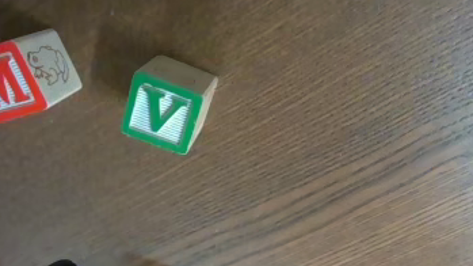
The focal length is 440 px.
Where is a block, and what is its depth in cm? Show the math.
Position in the image: (18, 75)
Edges: (7, 41), (30, 114)
Size in pixels = √((30 − 7)² + (114 − 41)²) = 77 px
Physical size ≈ 3.1 cm
Distance = focal length × physical size ÷ size in pixels = 440 × 3.1 ÷ 77 = 17.7 cm
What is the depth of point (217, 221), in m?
0.239
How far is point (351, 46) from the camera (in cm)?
20.0
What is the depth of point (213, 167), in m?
0.226
